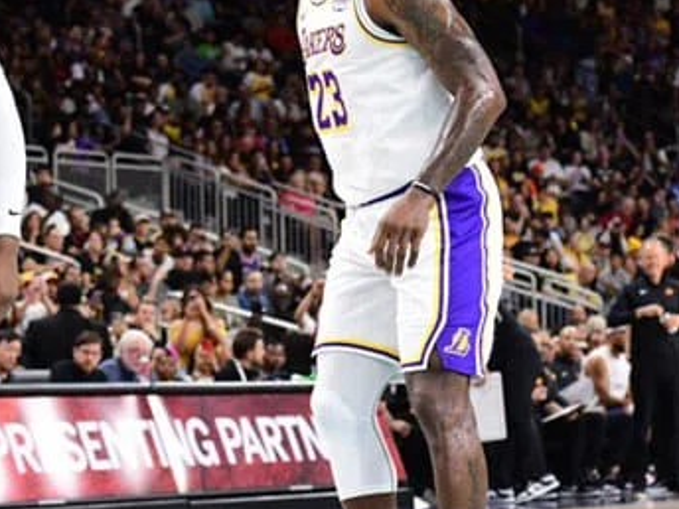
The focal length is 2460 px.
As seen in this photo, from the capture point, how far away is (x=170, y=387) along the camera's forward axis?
50.4 ft

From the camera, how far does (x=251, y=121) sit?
87.2ft

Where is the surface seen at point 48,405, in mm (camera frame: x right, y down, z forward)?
(-1734, 900, 14601)

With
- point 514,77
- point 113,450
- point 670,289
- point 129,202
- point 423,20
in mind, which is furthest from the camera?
point 514,77

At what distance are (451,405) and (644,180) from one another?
22829 mm

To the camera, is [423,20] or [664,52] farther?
[664,52]

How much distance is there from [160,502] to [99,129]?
10214mm

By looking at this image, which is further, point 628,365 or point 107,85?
point 107,85

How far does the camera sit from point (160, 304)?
1969cm

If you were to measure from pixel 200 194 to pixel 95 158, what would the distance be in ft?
3.70

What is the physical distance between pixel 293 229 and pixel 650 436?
671 centimetres

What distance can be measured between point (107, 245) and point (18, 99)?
153 inches

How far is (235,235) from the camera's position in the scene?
23.1m

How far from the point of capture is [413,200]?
6322 millimetres

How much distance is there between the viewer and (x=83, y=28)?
2680 cm

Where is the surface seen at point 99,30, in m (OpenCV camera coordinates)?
(-2.61, -2.44, 26.70)

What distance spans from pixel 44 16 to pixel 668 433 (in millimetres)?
11630

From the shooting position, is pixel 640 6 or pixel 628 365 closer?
pixel 628 365

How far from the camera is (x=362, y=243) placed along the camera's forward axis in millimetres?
6640

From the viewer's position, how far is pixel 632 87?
3238cm

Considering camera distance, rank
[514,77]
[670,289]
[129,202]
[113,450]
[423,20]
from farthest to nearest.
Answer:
[514,77] > [129,202] > [670,289] > [113,450] > [423,20]

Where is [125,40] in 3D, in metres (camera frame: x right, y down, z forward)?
(-2.38, -2.38, 27.32)

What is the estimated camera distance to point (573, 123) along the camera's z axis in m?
30.3
